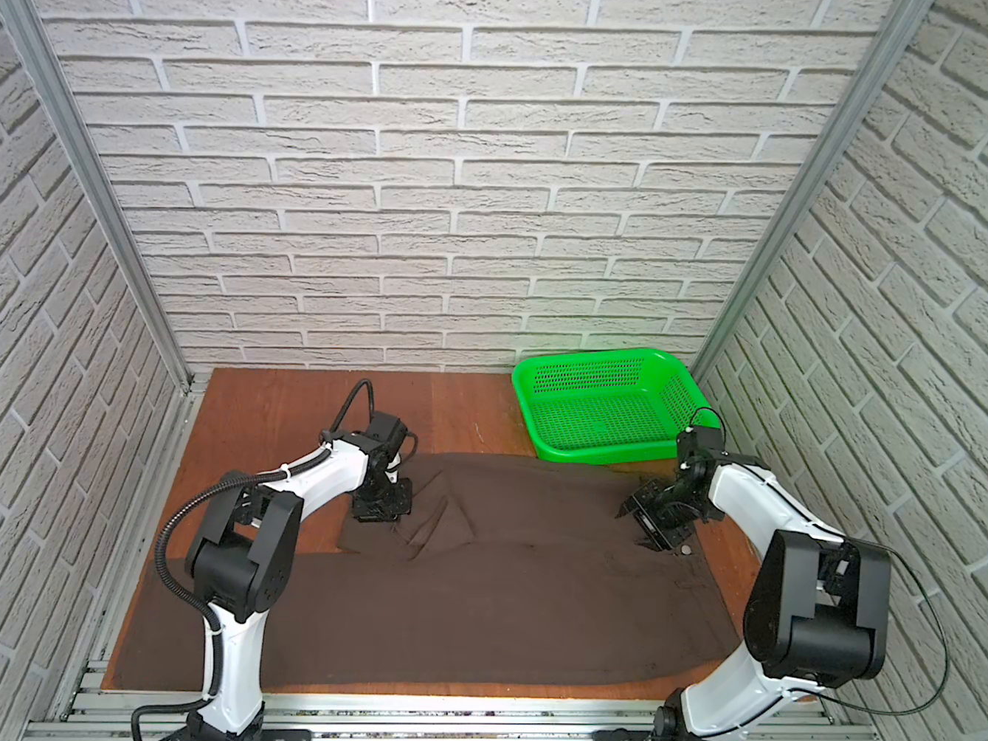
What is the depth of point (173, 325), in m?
1.165
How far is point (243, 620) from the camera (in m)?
0.546
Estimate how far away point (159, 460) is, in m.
1.145
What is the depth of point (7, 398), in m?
0.718
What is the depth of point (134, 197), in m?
0.947
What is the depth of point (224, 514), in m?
0.551
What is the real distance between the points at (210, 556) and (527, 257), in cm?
81.5
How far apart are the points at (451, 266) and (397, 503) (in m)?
0.495
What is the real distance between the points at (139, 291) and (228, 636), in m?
0.779
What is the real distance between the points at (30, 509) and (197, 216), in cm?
57.1
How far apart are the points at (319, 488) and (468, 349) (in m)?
0.690
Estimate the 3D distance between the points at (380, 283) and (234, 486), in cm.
66.4
